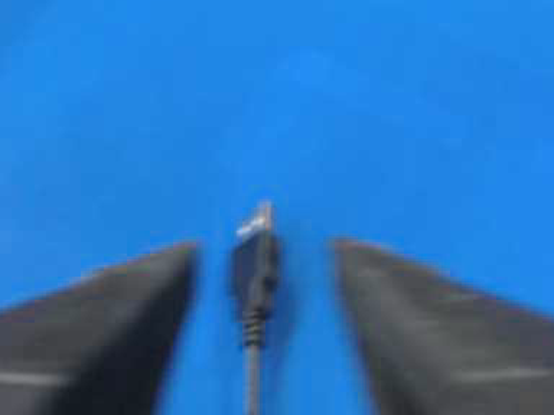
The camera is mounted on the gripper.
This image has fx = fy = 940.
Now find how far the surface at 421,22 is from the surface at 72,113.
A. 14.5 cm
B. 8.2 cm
A
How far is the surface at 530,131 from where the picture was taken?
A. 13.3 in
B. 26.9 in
A
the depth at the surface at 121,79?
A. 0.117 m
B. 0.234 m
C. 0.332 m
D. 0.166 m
C
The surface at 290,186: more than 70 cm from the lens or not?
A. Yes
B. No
B
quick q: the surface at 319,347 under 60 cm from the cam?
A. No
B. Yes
B
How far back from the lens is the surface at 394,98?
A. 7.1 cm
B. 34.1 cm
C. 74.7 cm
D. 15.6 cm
B
